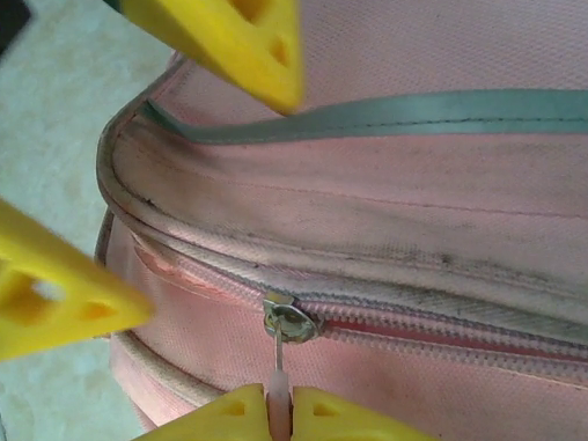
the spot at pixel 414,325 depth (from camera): 0.10 metres
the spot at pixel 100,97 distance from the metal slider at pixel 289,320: 0.32 metres
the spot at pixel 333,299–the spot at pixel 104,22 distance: 0.40 metres
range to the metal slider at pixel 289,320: 0.11 metres
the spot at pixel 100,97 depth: 0.36 metres
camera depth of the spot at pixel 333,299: 0.10 metres
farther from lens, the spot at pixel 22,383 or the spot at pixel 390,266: the spot at pixel 22,383
